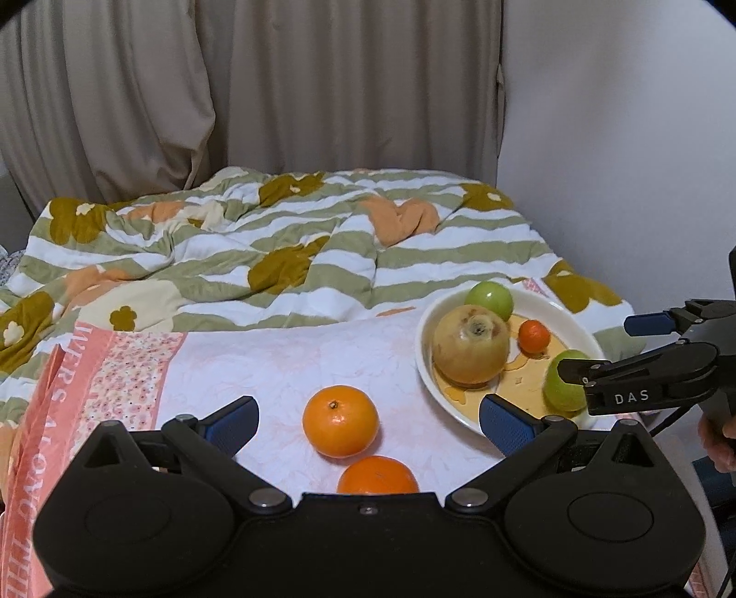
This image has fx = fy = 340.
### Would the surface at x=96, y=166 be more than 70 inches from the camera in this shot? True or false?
false

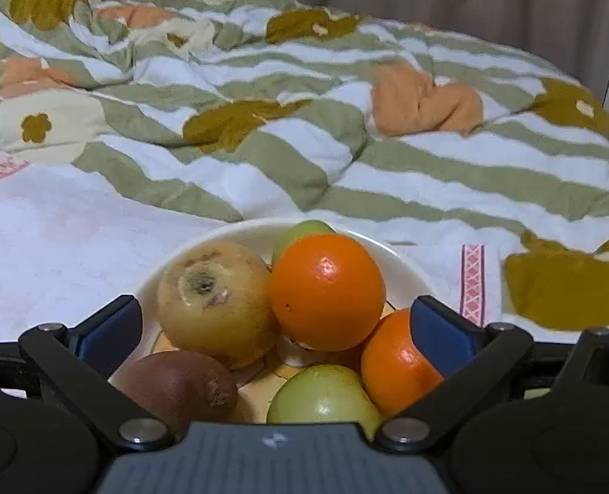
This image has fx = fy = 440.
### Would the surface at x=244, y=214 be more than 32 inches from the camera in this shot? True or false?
false

